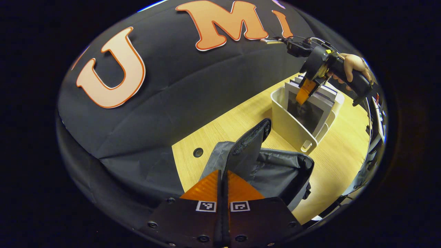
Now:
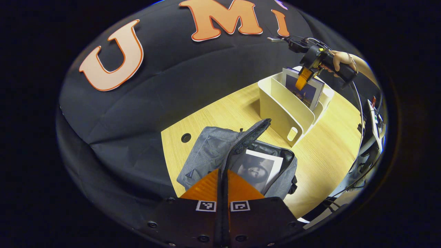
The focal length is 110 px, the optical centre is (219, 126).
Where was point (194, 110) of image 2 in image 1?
[205, 123]
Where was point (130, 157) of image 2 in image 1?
[141, 170]
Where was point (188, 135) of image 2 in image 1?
[200, 149]
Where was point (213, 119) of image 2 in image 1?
[225, 132]
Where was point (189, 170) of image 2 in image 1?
hidden
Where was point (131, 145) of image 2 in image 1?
[142, 159]
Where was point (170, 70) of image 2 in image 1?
[176, 85]
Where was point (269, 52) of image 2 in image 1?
[276, 58]
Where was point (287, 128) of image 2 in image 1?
[300, 140]
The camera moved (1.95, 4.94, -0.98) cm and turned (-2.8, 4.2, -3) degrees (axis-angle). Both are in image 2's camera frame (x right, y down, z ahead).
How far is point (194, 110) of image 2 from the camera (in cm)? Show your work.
Same point in image 1: (205, 123)
Lens distortion: small
Without the rotation = (205, 123) rotated by (2.8, -4.2, 3) degrees = (197, 117)
Parallax in y = 117 - 110 = 7 px, too small to triangulate
Depth by eye ≈ 61.7 cm
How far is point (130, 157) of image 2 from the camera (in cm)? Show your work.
Same point in image 1: (141, 170)
Lens distortion: too large to triangulate
Depth by eye ≈ 53.3 cm
